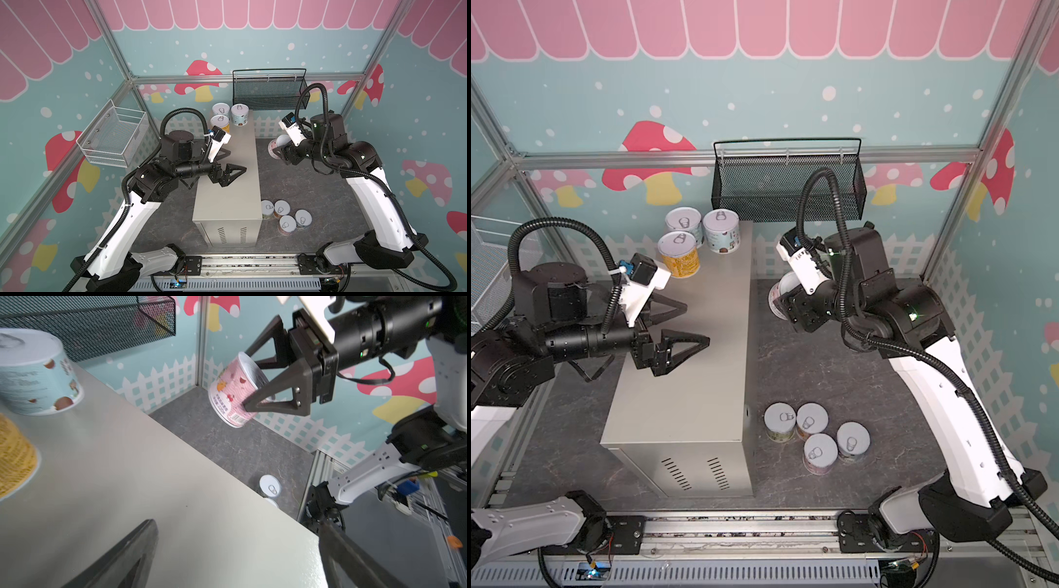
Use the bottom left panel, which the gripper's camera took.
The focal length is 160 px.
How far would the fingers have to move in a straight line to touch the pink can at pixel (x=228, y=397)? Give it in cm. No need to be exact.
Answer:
Approximately 15 cm.
